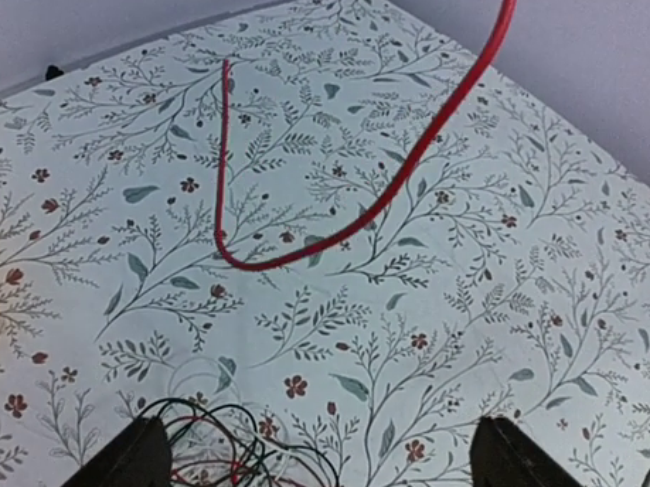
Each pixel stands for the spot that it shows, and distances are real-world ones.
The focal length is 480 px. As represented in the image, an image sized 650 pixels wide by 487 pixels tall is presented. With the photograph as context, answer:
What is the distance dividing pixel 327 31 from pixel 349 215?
326 mm

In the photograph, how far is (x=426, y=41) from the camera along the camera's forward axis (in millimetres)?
661

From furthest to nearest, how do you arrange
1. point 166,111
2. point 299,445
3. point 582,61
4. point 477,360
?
1. point 582,61
2. point 166,111
3. point 477,360
4. point 299,445

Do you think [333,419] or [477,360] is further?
[477,360]

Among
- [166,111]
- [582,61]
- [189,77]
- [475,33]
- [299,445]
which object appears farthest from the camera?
[475,33]

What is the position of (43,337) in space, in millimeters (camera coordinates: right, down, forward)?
(-203, 72, 306)

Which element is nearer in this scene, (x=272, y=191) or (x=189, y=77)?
(x=272, y=191)

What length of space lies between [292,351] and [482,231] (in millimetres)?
225

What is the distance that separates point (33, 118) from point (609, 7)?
73.7 centimetres

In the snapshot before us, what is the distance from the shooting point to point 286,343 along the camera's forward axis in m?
0.35

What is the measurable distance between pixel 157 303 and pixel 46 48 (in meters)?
0.36

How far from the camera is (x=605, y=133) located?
2.098ft

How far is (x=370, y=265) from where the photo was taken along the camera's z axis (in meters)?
0.40

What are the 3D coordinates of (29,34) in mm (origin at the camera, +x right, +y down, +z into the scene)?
(-334, -227, 435)

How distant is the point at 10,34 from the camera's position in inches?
16.43

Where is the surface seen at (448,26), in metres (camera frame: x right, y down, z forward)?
(0.210, -0.363, 0.739)

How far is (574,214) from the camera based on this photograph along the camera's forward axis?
498 mm

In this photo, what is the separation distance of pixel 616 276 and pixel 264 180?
0.38 meters

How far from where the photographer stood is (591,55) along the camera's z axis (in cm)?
59.4

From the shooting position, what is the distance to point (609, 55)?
57.3cm

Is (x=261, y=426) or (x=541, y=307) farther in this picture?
(x=541, y=307)

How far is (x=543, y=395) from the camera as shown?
1.179ft

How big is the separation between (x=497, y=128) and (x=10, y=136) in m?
0.56
